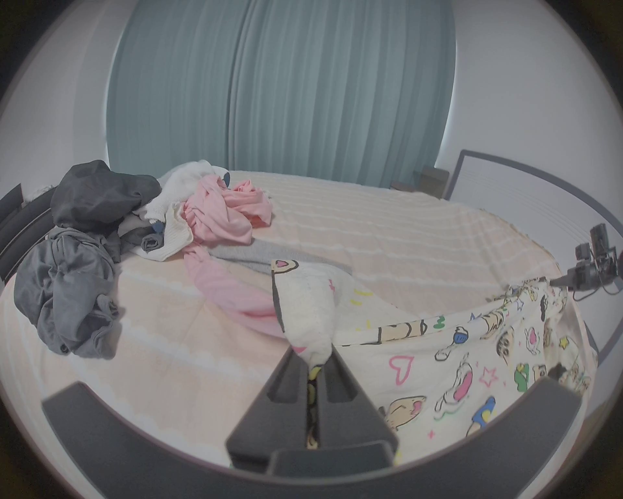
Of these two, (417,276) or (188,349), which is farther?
(417,276)

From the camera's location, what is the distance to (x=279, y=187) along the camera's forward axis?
677 mm

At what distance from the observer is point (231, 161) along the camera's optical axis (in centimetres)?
115.4

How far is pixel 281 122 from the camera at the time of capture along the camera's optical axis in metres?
1.020

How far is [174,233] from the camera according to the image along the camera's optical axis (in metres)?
0.206

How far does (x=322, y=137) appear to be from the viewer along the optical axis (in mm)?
1088

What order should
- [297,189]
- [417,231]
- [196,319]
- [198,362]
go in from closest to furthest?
1. [198,362]
2. [196,319]
3. [417,231]
4. [297,189]

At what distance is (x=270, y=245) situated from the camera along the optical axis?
27.7 centimetres

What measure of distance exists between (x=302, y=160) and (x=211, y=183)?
3.579 ft

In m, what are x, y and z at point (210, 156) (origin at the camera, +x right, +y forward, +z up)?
(-0.796, 1.103, 0.738)

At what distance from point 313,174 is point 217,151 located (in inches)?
30.90

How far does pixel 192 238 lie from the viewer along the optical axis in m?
0.220

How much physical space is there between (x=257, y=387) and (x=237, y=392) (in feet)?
0.058

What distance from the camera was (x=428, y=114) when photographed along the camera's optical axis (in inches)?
38.89

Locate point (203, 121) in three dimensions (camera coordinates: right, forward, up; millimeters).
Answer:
(-821, 949, 981)

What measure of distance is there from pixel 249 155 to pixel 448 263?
1368 mm

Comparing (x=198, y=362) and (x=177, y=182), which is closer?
(x=198, y=362)

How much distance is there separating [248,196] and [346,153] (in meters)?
1.121

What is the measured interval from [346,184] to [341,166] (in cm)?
36.2

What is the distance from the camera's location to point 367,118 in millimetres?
1001

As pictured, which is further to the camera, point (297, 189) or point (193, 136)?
point (193, 136)

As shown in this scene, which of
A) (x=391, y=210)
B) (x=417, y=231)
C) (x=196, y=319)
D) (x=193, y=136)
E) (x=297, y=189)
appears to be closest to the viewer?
(x=196, y=319)

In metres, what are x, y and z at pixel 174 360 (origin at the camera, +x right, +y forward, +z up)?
(-0.129, 0.112, -0.104)
